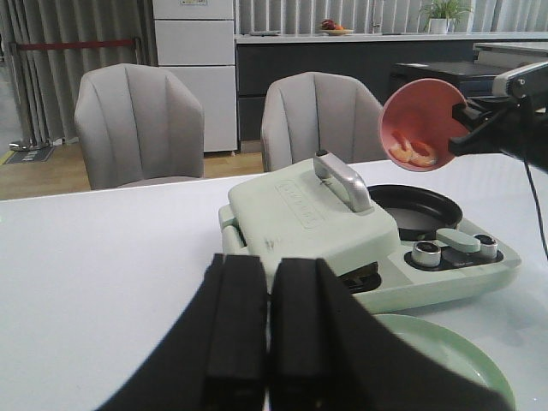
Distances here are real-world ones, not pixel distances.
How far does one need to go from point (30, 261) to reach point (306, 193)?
1.423 ft

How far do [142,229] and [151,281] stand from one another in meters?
0.17

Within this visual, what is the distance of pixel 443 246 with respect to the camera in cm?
56.5

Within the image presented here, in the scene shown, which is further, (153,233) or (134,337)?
(153,233)

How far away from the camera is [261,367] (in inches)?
3.00

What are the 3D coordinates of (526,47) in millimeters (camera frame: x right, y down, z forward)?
(1343, -742, 2262)

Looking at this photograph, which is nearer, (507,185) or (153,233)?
(153,233)

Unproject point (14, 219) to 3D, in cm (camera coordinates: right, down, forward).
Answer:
(-47.6, 6.1, 77.4)

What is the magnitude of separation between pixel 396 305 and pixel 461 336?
0.240 ft

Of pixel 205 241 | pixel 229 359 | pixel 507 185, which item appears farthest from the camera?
pixel 507 185

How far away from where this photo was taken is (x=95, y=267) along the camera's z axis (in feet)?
2.06

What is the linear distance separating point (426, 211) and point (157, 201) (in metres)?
0.51

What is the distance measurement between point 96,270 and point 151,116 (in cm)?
120.7

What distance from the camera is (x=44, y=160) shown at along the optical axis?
11.445ft

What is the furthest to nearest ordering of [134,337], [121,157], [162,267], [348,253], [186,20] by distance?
[186,20] > [121,157] > [162,267] > [134,337] > [348,253]

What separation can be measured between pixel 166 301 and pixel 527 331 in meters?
0.45

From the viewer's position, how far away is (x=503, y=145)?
528 mm

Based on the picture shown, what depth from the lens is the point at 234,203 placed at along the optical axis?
0.61m

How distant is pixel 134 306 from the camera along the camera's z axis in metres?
0.55

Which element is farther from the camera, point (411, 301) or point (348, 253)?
point (411, 301)

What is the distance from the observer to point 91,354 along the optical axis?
1.542ft

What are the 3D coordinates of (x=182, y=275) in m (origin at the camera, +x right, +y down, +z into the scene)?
(-0.133, 0.129, 0.610)

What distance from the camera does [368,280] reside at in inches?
19.54
